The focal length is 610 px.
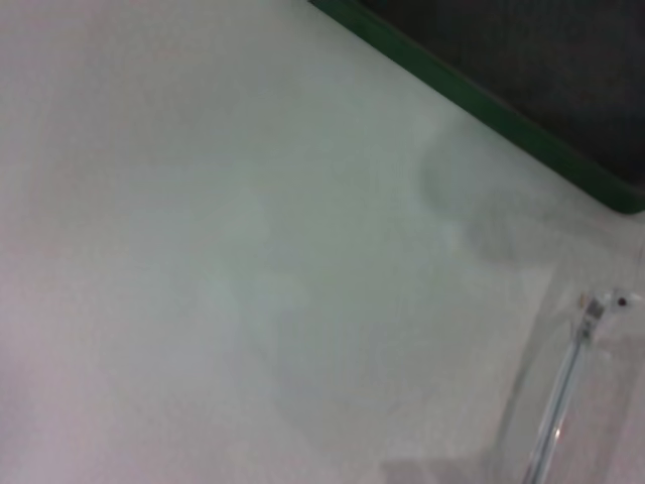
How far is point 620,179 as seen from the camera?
0.659 feet

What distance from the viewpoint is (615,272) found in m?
0.203

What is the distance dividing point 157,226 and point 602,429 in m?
0.158

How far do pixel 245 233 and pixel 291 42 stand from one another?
75 mm

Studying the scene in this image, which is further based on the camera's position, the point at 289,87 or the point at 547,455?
the point at 289,87

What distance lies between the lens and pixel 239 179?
0.214 metres

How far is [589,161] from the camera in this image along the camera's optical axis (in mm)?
201

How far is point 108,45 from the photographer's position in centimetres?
22.9

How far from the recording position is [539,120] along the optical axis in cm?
20.7

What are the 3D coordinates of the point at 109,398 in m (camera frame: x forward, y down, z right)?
(0.196, 0.050, -0.070)

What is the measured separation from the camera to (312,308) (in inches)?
7.95

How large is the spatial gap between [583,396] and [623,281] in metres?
0.040

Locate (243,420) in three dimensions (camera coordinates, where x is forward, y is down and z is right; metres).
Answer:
(0.194, 0.056, -0.027)

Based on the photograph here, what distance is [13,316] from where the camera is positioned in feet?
0.669

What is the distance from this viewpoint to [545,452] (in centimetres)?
19.0

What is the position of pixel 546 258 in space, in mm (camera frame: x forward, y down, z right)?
(205, 5, 72)

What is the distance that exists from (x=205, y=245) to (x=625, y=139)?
145mm

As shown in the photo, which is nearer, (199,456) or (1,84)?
(199,456)

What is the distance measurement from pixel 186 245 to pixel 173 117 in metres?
0.048

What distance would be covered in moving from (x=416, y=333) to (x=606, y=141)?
90 millimetres
